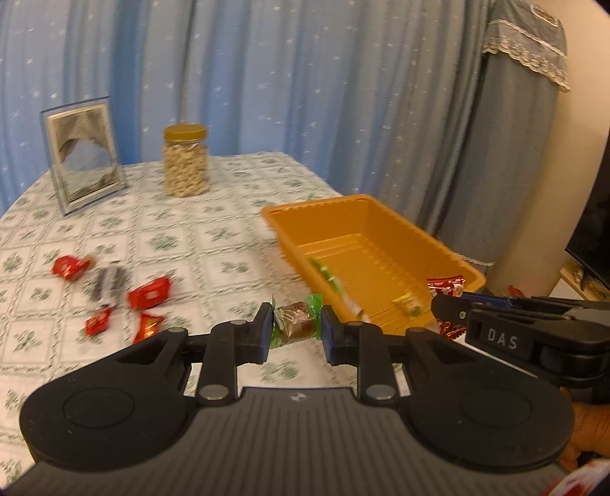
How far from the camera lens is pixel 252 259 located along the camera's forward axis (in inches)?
16.23

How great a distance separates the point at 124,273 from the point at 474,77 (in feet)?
4.73

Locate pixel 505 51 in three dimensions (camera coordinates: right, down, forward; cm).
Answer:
(83.0, -75.8, 71.0)

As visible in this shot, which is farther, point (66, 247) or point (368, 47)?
point (368, 47)

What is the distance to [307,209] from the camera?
1.451ft

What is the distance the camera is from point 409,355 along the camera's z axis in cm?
8.4

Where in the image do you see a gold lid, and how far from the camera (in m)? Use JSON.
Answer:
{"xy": [185, 133], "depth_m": 0.493}

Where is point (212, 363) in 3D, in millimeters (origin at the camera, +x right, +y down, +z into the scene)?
(-24, 34, 72)

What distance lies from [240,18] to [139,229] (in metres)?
0.69

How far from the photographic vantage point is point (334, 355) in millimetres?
96

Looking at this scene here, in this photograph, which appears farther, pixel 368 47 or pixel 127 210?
pixel 368 47

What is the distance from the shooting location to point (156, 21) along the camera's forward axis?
0.51 m

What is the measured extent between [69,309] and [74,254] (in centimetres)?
12.3

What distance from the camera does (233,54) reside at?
71.7 cm

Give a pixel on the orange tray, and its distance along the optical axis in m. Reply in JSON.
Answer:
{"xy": [366, 208], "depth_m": 0.489}

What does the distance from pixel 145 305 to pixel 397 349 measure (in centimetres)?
29.9

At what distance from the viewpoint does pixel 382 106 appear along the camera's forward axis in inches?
39.75

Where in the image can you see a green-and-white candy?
[328,279]

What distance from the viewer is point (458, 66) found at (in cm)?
96.3

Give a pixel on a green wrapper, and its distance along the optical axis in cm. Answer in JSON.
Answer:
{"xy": [296, 322], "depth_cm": 14.1}

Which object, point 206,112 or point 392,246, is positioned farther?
point 206,112
